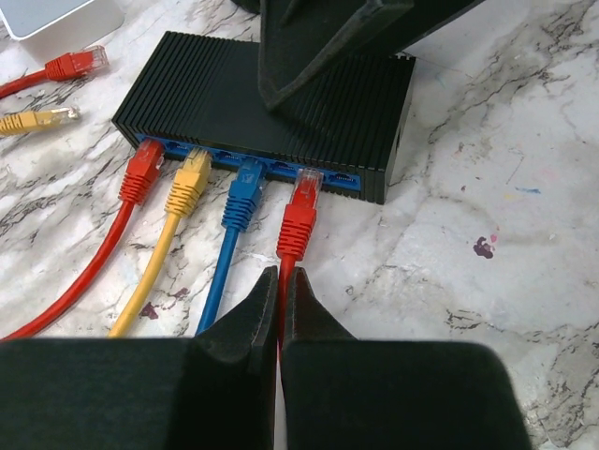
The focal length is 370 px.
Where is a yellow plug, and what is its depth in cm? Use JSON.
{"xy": [190, 182], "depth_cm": 17.5}
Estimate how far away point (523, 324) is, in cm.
14.4
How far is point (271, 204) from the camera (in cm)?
18.2
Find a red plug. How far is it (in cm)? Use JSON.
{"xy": [142, 171], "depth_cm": 17.8}
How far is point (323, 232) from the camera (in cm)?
17.2
